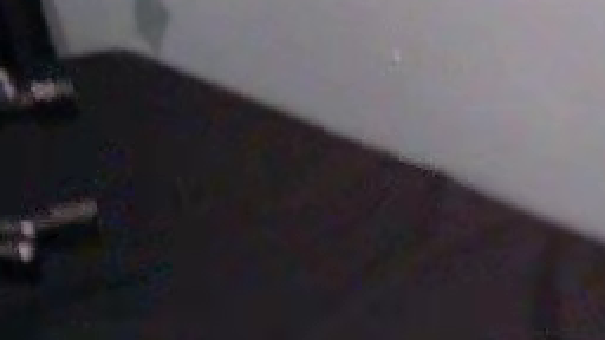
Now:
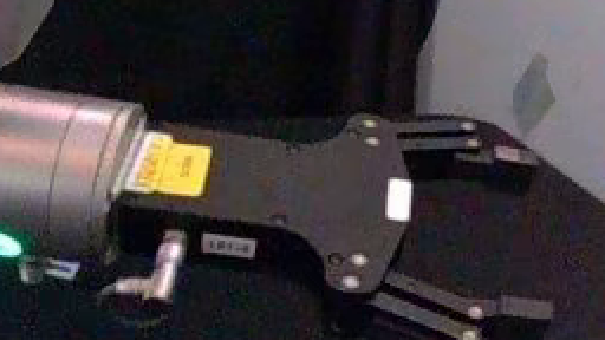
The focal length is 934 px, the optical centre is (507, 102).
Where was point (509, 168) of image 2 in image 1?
[53, 104]
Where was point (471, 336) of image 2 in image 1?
[26, 252]
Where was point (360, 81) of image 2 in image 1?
out of view
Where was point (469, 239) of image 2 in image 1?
[107, 164]
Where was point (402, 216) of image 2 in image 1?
out of view
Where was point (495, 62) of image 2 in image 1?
out of view
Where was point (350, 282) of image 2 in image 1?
out of view
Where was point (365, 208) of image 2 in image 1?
out of view
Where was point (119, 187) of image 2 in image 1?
out of view
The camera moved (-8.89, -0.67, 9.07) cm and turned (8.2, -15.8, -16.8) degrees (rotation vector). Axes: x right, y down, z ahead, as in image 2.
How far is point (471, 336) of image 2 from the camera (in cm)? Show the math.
Same point in image 1: (26, 252)
Lens distortion: small
Corrected for the turn = (26, 252) rotated by (-8.2, 15.8, 16.8) degrees = (269, 269)
Parallax in x = 269 - 471 = -202 px
Pixels from centre = 269 - 507 = -238 px
Depth = (focal length * move right - pixels from centre * move ahead) / parallax = (934 * (-8.89) - (-238) * 9.07) / (-202) = (-8303.26 - (-2158.66)) / (-202) = -6144.6 / (-202) = 30.4 cm
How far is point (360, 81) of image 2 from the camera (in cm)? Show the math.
Same point in image 1: out of view, so can't triangulate
Depth: about 98.6 cm
